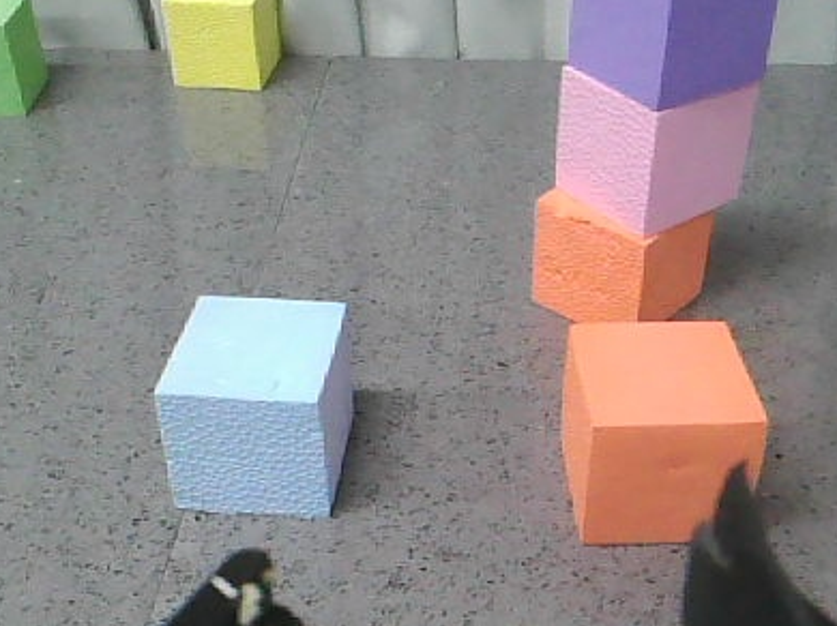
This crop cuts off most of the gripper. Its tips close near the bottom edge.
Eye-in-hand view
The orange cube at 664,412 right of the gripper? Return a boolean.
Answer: True
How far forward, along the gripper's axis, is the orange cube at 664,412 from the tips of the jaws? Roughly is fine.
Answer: 24 centimetres.
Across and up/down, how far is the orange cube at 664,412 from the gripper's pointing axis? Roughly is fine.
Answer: 7 centimetres to the right / 9 centimetres down.
